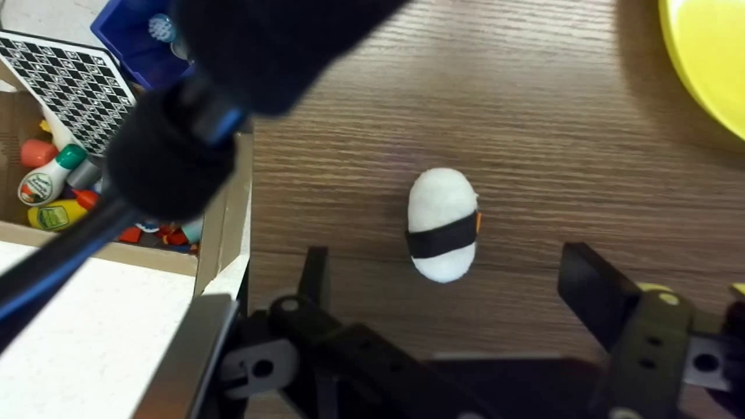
How much does the white toy measure along its longest side? (in centimetres) Number only.
5.7
Check whether the white toy measures more than 1.9 centimeters from side to side.
yes
What depth would a depth sensor at the camera report for the white toy? (in centimetres) Number only.
19.5
